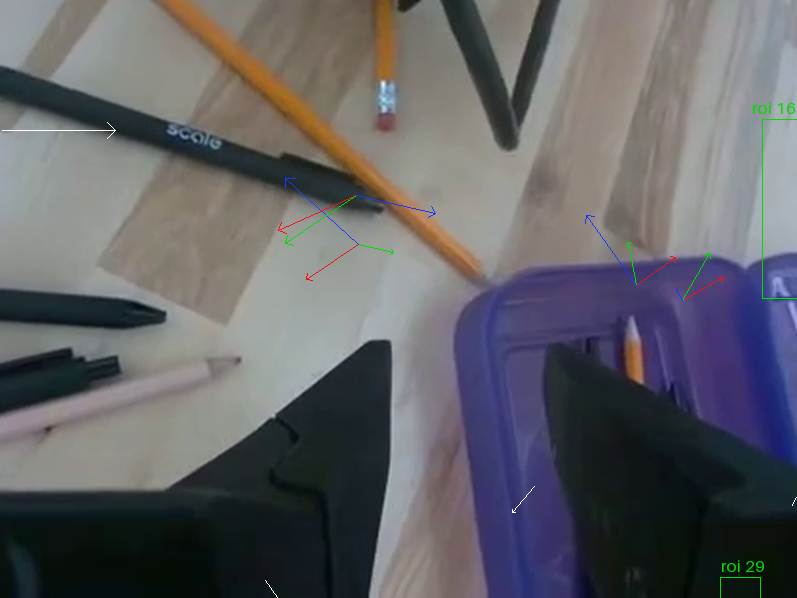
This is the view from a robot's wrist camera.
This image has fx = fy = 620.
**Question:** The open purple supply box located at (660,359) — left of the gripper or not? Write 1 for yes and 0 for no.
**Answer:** 0

